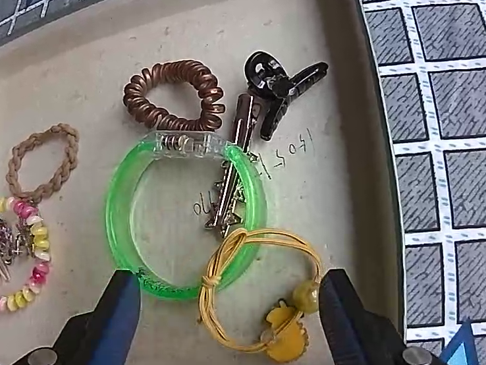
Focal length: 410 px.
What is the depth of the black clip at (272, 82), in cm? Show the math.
Physical size ≈ 2.8 cm
Endpoints: (247, 60), (293, 100)
Size in pixels = √((293 − 247)² + (100 − 60)²) = 61 px
Depth = focal length × physical size / size in pixels = 410 × 2.8 / 61 = 18.8 cm
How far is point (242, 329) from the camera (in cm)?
16.4
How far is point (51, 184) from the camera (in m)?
0.217
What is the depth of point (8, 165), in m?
0.246
